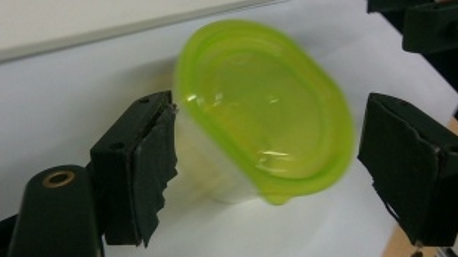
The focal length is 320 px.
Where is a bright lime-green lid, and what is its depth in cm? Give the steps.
Position in the image: (259, 96)
Endpoints: (196, 32), (337, 180)
Apparent size = √((337 − 196)² + (180 − 32)²) = 204 px
Actual size ≈ 10.1 cm
Distance from the camera = focal length × actual size / apparent size = 320 × 10.1 / 204 = 15.8 cm
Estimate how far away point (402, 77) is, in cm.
40.2
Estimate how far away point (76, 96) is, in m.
0.181
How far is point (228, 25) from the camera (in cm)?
17.8
